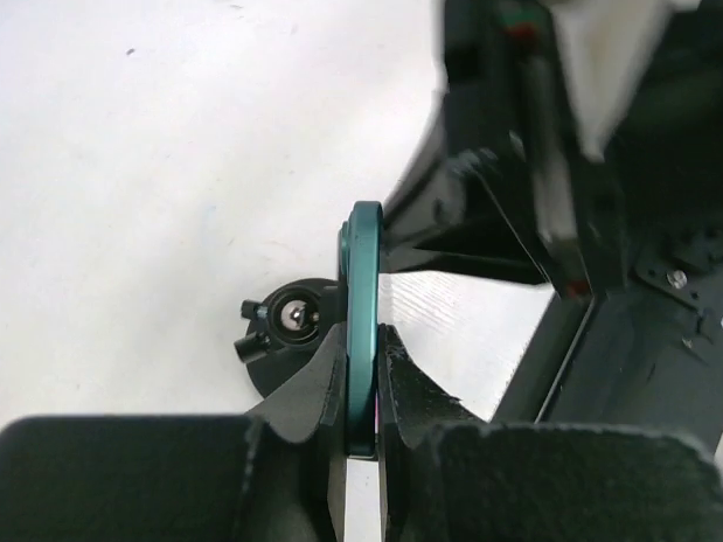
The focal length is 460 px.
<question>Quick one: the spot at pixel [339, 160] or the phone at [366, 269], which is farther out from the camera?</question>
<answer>It would be the spot at pixel [339, 160].</answer>
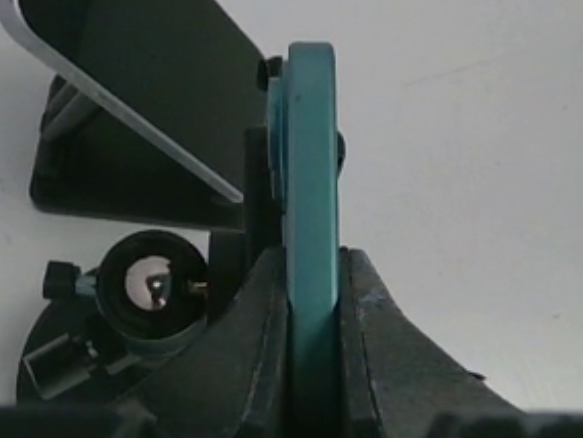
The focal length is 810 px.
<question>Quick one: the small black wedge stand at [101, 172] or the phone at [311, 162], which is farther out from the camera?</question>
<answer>It would be the small black wedge stand.</answer>
